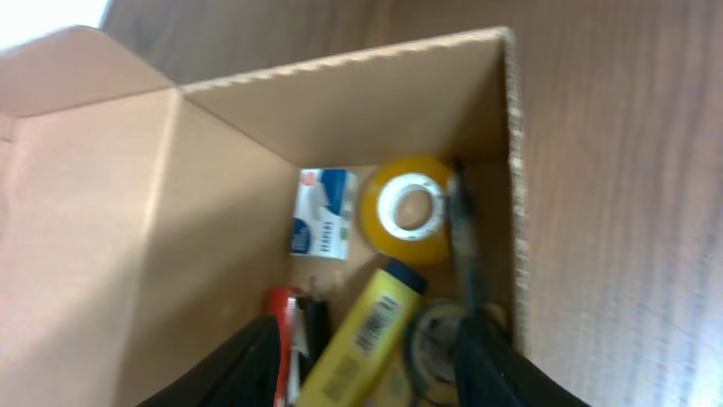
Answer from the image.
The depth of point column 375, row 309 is 0.154 meters.
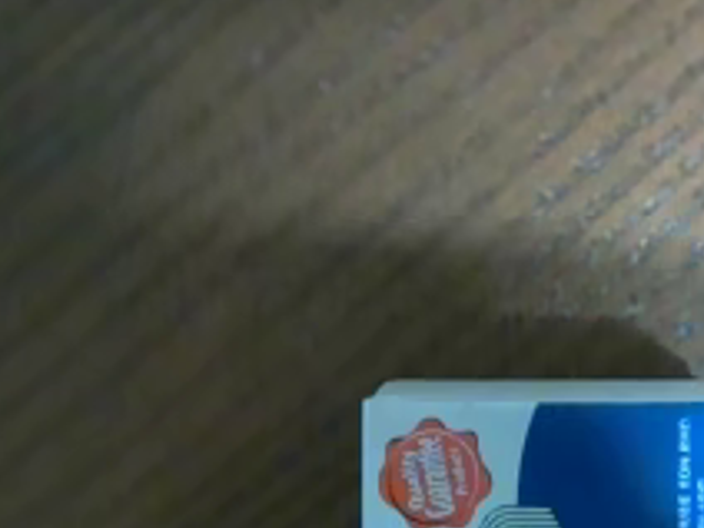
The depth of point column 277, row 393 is 0.105 meters.
